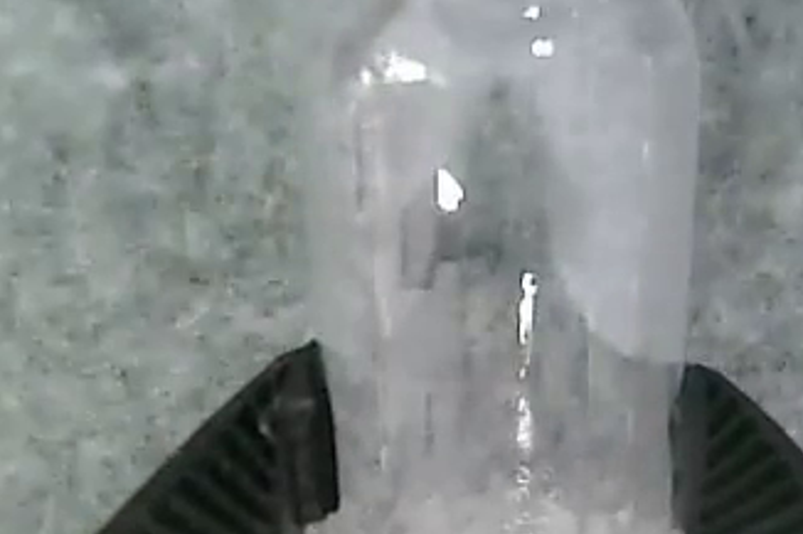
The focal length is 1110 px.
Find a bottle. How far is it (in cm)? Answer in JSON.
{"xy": [506, 72], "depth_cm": 11.6}
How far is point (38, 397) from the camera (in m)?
0.14
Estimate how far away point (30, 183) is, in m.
0.13
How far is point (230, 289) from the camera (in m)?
0.14
